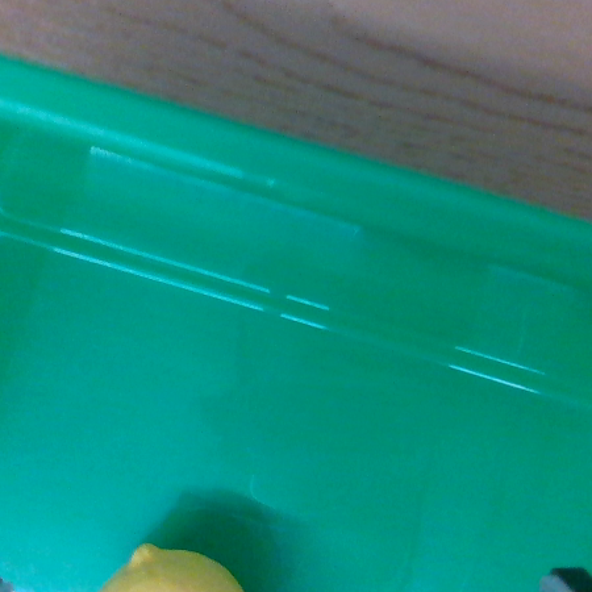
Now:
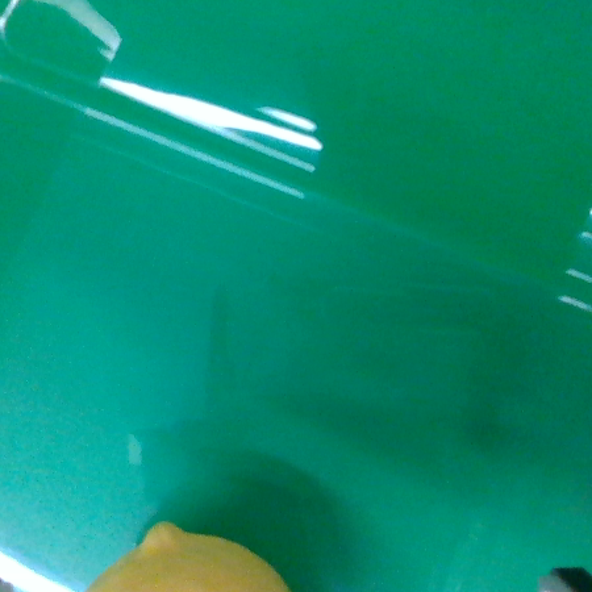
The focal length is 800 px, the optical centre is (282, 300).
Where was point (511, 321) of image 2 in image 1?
[383, 373]
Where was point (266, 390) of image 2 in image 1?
[213, 440]
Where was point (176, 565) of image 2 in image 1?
[155, 572]
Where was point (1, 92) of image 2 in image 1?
[1, 244]
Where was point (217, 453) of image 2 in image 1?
[182, 490]
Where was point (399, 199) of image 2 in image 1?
[293, 294]
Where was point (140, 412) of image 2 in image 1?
[123, 466]
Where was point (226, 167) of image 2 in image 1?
[169, 282]
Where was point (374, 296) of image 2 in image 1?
[284, 364]
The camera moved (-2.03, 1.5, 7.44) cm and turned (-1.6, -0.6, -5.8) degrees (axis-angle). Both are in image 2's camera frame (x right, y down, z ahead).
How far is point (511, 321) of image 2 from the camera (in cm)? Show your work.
Match in image 1: (383, 373)
Lens distortion: small
With the camera's turn undone = (383, 373) rotated by (1.6, 0.6, 5.8) degrees = (385, 361)
Parallax in x = 385 - 511 = -126 px
Pixels from centre = 385 - 282 = 103 px
Depth = (focal length × move right - pixels from centre × move ahead) / parallax = (800 × (-2.03) - 103 × 7.44) / (-126) = (-1624 - 766.32) / (-126) = -2390.32 / (-126) = 19.0 cm
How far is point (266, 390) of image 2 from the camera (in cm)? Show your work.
Match in image 1: (213, 440)
Lens distortion: small
With the camera's turn undone = (213, 440) rotated by (1.6, 0.6, 5.8) degrees = (209, 410)
Parallax in x = 209 - 266 = -57 px
Pixels from centre = 209 - 282 = -73 px
Depth = (focal length × move right - pixels from centre × move ahead) / parallax = (800 × (-2.03) - (-73) × 7.44) / (-57) = (-1624 - (-543.12)) / (-57) = -1080.88 / (-57) = 19.0 cm
